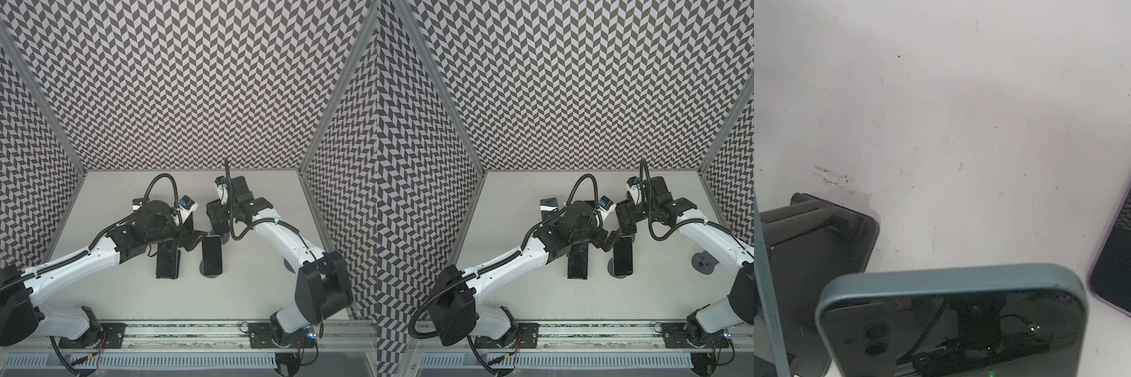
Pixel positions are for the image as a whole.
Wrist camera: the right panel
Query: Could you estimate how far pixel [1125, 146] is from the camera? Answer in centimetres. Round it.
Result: 28 cm, roughly.
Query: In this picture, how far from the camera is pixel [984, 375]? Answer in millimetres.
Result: Estimated at 106 mm.
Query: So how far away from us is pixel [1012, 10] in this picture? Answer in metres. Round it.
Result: Roughly 0.33 m from the viewpoint.
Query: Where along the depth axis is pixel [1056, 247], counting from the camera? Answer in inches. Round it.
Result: Estimated at 10 in.
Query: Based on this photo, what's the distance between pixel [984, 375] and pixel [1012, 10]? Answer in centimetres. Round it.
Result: Roughly 29 cm.
